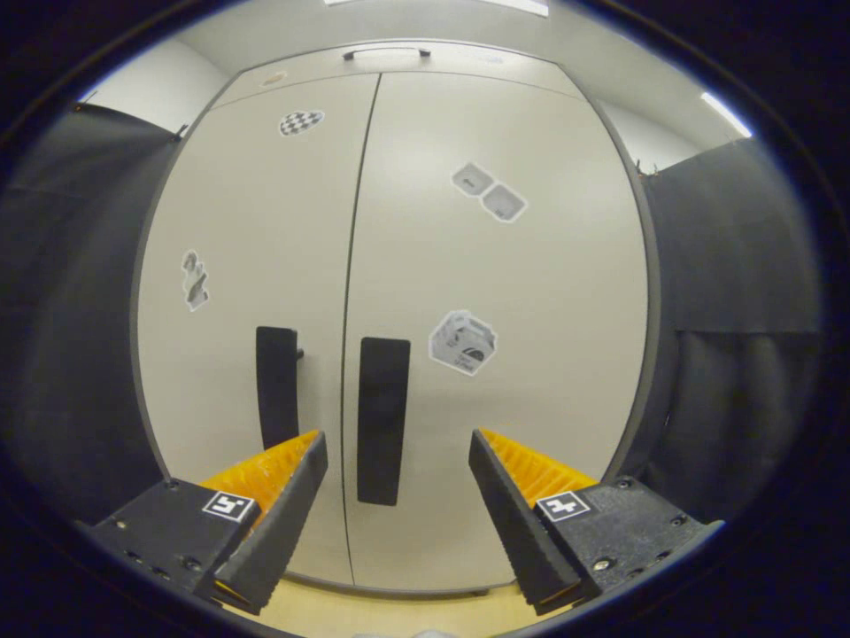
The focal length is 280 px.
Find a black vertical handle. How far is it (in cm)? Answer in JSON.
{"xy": [382, 379], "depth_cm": 17.1}
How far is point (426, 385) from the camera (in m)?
0.201
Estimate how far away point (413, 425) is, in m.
0.202
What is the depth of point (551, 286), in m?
0.188
